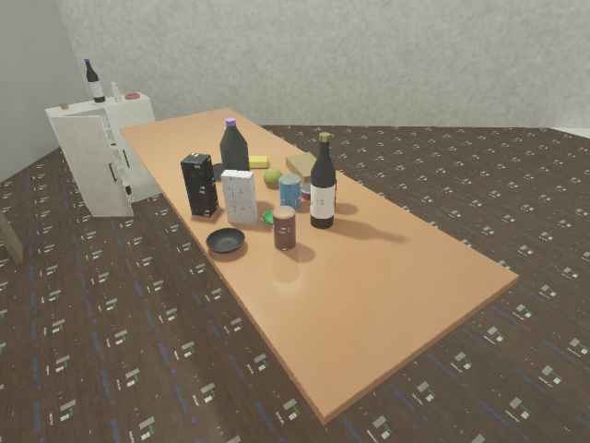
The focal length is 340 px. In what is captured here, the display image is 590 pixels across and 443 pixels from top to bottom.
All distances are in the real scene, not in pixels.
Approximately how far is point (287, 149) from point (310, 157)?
21.7 cm

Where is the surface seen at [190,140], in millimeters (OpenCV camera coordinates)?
(-533, -411, 1755)

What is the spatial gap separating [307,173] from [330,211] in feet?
0.993

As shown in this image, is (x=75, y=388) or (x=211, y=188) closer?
(x=211, y=188)

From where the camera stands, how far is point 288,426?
57.65 inches

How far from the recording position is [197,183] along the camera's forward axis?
3.623 feet

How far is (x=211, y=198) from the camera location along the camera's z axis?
1.164 meters

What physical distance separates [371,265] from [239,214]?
0.451 metres

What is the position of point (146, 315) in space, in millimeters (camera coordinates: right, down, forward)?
(-854, 537, 1975)

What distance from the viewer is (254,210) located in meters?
1.122

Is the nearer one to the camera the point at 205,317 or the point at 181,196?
the point at 181,196

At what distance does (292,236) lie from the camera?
3.271 ft

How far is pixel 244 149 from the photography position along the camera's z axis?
3.565ft

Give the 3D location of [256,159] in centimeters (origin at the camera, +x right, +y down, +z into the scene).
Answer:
(-16.3, -26.6, 147.0)

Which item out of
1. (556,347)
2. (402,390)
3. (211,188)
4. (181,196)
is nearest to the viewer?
(211,188)

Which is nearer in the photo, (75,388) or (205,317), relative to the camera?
(75,388)

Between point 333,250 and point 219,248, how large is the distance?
1.107 ft

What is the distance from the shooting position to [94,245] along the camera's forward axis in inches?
98.88

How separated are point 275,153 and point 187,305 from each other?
1.062m

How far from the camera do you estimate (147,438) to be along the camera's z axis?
56.51 inches

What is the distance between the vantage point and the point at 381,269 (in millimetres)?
945

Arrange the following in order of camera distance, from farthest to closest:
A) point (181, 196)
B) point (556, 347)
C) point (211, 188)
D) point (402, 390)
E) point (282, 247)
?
point (556, 347) > point (402, 390) > point (181, 196) > point (211, 188) > point (282, 247)

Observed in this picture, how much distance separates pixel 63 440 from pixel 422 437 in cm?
149.3
